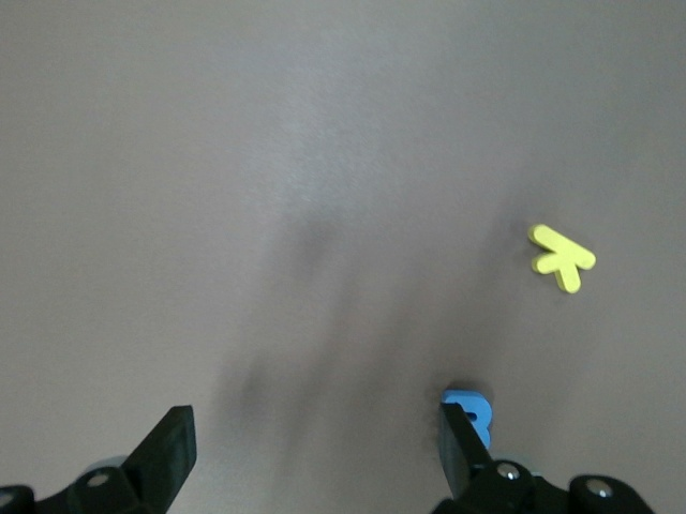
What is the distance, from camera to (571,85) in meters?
0.20

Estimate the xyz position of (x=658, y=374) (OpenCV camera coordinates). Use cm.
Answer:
(16.1, 5.9, 21.0)

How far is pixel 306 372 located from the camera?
214 millimetres

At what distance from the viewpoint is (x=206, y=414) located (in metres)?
0.22

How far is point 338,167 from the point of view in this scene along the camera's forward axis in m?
0.20

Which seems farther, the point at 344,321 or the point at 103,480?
the point at 344,321

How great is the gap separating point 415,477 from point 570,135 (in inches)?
7.53

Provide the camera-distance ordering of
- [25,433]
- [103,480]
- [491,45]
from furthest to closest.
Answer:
1. [25,433]
2. [491,45]
3. [103,480]

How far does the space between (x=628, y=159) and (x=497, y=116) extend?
68 mm

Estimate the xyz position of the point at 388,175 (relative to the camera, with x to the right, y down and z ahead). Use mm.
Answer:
(21, -41, 205)

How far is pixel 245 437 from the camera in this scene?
0.715 feet

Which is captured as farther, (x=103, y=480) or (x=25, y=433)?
(x=25, y=433)

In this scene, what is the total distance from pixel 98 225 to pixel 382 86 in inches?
6.27

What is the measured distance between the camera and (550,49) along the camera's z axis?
0.651 feet

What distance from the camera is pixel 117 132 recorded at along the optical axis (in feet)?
0.68

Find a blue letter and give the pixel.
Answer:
(468, 411)

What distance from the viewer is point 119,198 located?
8.22 inches

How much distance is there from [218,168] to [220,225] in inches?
1.11
